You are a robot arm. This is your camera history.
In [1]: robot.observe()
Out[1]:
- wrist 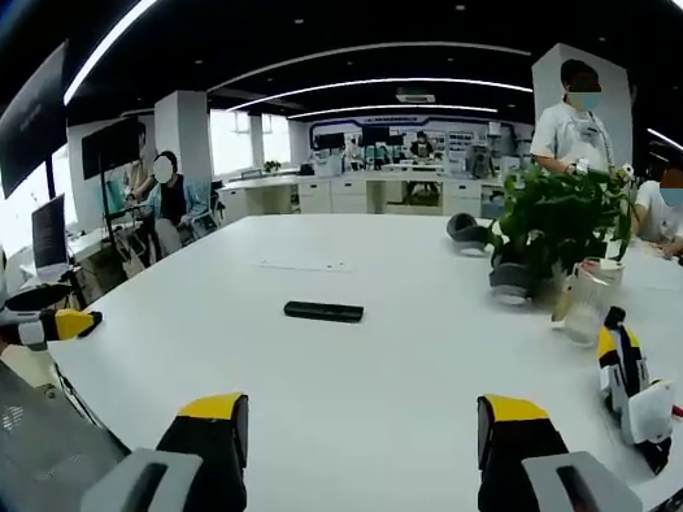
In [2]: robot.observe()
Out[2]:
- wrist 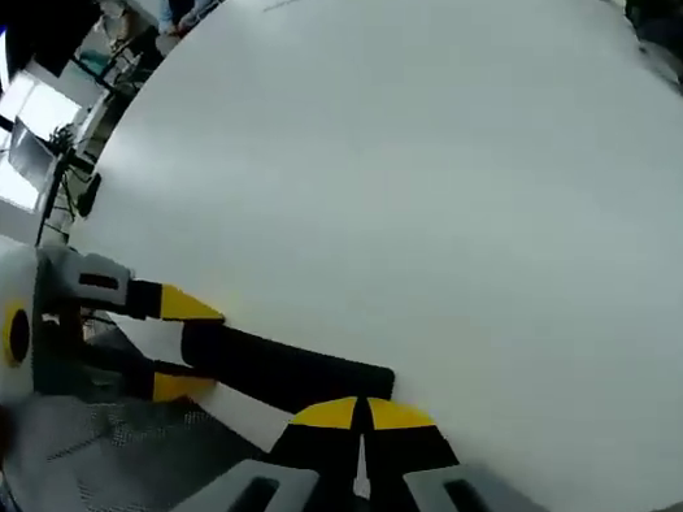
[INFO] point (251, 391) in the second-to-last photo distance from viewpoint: 0.33 m
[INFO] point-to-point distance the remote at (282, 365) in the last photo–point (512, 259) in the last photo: 0.14 m
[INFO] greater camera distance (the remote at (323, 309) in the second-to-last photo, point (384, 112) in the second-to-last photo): point (384, 112) in the second-to-last photo
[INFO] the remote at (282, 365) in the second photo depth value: 0.14 m
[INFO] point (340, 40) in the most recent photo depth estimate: 0.23 m
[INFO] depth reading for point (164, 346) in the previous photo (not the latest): 0.42 m
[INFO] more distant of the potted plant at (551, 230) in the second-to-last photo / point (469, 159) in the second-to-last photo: point (469, 159) in the second-to-last photo
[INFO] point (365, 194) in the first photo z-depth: 2.62 m
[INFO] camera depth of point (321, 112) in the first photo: 5.11 m
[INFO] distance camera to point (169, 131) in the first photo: 3.20 m
